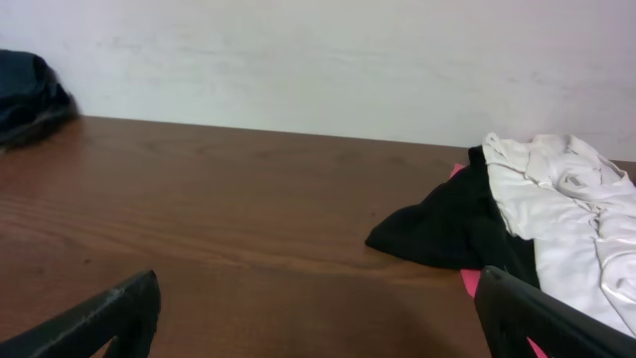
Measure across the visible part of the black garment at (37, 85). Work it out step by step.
Actual size ≈ 14.9 cm
Edges: (37, 56), (37, 139)
Apparent size = 139 - 56 = 83 px
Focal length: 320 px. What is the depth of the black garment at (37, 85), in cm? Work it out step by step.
Distance = focal length · actual size / apparent size = 320 · 14.9 / 83 = 57.4 cm
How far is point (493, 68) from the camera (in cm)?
54.0
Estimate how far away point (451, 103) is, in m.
0.576
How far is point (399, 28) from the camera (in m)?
0.519
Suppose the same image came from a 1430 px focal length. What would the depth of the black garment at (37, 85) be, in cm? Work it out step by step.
Distance = focal length · actual size / apparent size = 1430 · 14.9 / 83 = 256.7 cm
